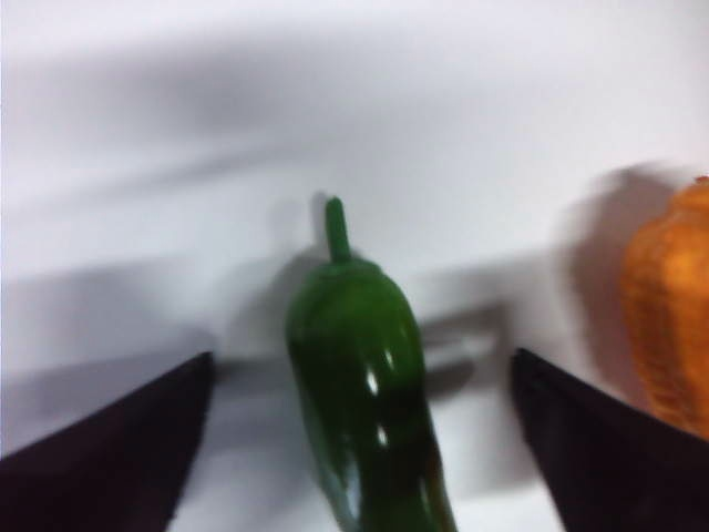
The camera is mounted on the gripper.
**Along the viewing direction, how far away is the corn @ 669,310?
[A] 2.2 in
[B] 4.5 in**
B

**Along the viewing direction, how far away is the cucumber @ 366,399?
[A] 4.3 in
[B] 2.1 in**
A

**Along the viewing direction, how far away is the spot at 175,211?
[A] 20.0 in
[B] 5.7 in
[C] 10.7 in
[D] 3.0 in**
B

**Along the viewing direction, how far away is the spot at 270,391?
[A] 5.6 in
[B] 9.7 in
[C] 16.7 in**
A

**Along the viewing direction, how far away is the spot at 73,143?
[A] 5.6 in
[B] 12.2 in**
A

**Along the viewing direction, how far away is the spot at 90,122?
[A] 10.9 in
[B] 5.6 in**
B

